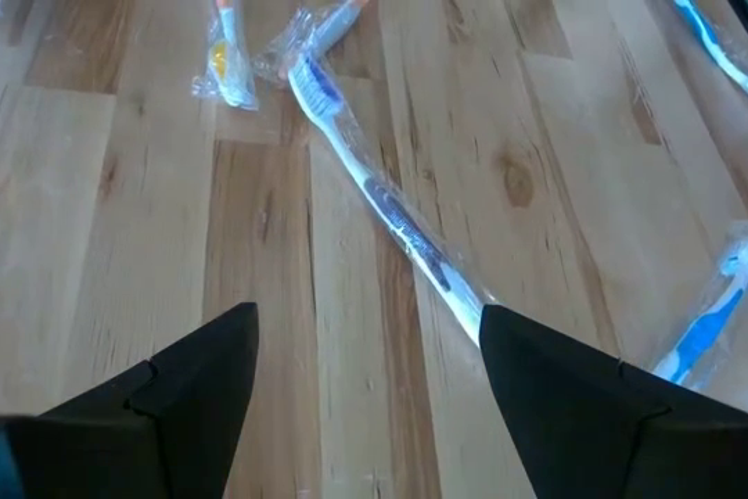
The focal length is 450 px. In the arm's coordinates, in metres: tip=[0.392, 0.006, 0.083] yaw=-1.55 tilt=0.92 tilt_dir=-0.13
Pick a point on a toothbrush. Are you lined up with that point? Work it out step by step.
Toothbrush: at (319, 96)
Going straight down, the gripper lands at: (327, 400)
Error right in the picture ≈ -0.011 m
Error up in the picture ≈ 0.124 m
Picture right, in the arm's axes = (cos(yaw), sin(yaw)) = (cos(-1.55), sin(-1.55)) = (0.021, -1.000)
Picture up, in the arm's axes = (-sin(yaw), cos(yaw)) = (1.000, 0.021)
Move = error right × picture right + error up × picture up = -0.011 × (0.021, -1.000) + 0.124 × (1.000, 0.021) = (0.124, 0.014) m
Goal = tip + move = (0.392, 0.006) + (0.124, 0.014) = (0.516, 0.020) m
Length of the move = √(0.124² + 0.014²) = 0.125 m
Lined up (within 0.02 m)? 0.125 ≥ 0.02, so no
